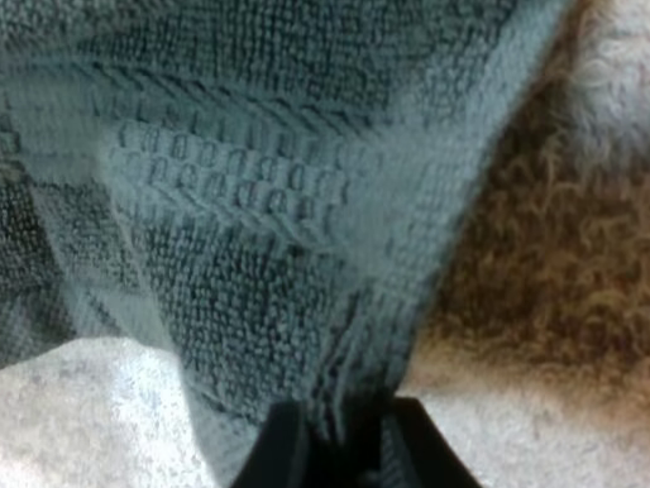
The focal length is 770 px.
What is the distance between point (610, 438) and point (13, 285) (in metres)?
0.133

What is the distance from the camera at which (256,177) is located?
0.434 feet

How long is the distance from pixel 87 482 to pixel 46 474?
0.076 ft

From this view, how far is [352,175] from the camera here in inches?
4.97

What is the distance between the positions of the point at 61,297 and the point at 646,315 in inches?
5.07

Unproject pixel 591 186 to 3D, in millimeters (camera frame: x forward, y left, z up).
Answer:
(131, -45, 10)

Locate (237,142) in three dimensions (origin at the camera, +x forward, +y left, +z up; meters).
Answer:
(0.134, 0.015, 0.018)

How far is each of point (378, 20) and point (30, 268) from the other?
4.10 inches

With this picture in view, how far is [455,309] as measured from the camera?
15.3cm

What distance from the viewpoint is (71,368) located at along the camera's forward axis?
0.782 ft

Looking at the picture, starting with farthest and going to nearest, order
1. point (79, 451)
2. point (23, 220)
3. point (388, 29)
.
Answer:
point (79, 451), point (23, 220), point (388, 29)

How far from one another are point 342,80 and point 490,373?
68 mm

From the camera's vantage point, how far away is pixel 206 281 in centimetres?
13.7

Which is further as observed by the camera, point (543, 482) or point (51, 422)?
point (51, 422)

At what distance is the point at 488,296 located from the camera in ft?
0.487

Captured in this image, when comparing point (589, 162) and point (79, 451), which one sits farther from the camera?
point (79, 451)

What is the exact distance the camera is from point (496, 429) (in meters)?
0.160

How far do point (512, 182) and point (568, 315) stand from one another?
2.7 centimetres

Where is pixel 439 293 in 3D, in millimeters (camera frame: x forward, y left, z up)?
(154, -23, -10)

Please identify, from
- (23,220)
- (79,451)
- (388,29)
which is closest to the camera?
(388,29)

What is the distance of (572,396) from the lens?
147 mm

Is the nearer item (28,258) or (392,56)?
(392,56)

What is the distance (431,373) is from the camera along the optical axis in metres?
0.163
